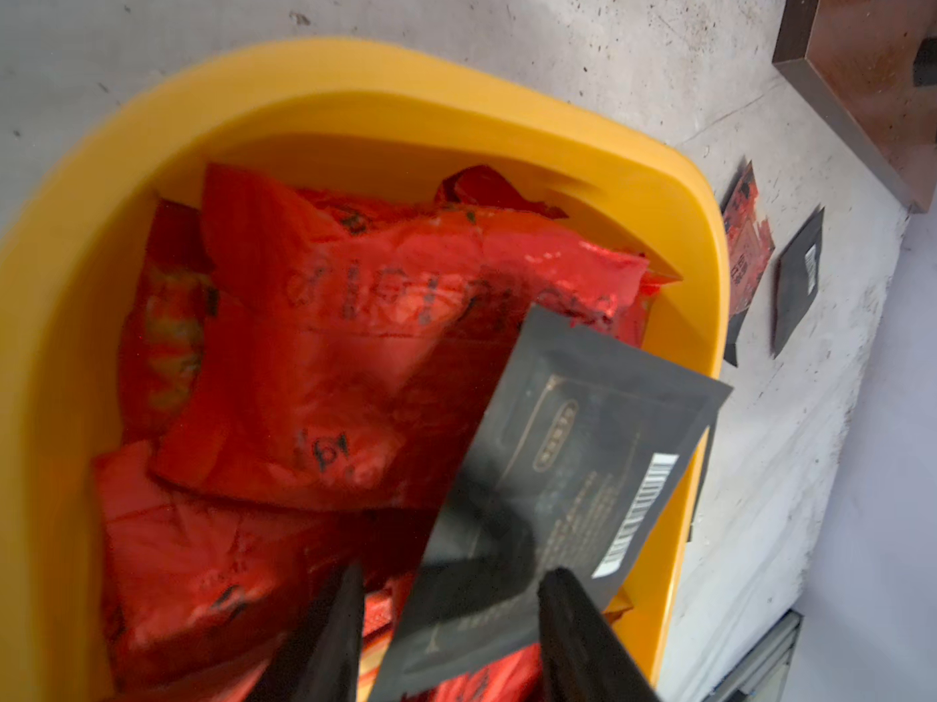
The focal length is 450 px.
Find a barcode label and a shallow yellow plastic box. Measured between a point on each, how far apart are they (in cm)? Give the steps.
Barcode label: pixel (662, 459), depth ≈ 11.4 cm
Shallow yellow plastic box: pixel (29, 359), depth ≈ 4.4 cm
Difference in the image plane ≈ 9.8 cm
Depth difference = 11.4 - 4.4 = 7.0 cm
Straight-line distance = sqrt(difference in the image plane^2 + depth difference^2) = sqrt(9.8^2 + 7.0^2) = 12.0 cm
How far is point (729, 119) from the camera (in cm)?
24.3
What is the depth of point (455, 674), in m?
0.096
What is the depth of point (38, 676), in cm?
5.0
